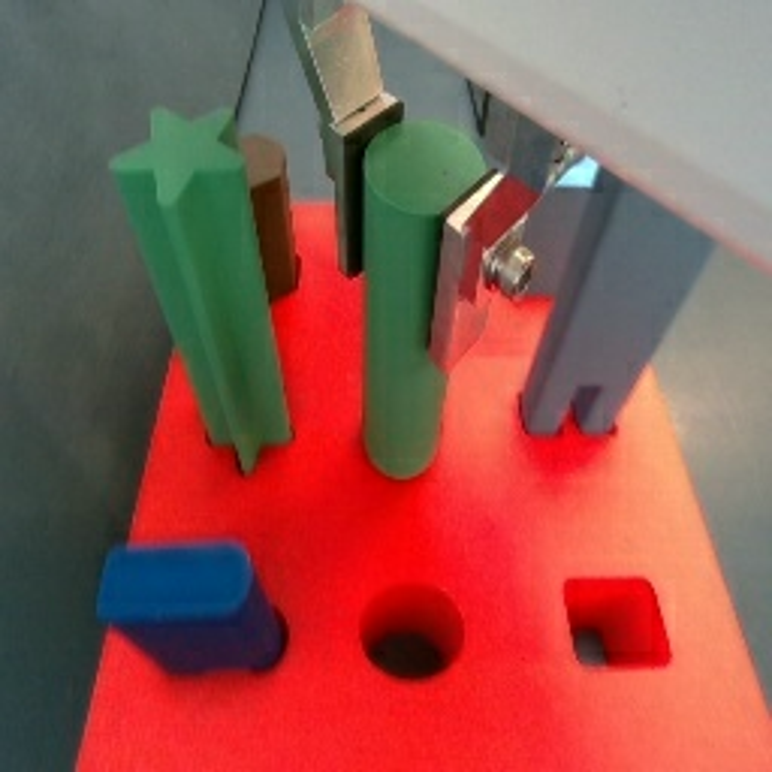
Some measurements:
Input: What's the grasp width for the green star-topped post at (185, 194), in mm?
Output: 33 millimeters
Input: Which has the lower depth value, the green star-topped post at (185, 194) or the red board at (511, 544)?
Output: the green star-topped post
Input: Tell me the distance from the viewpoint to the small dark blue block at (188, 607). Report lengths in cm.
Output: 12.2 centimeters
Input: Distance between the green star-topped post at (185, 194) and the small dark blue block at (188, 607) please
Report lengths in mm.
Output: 80 millimeters
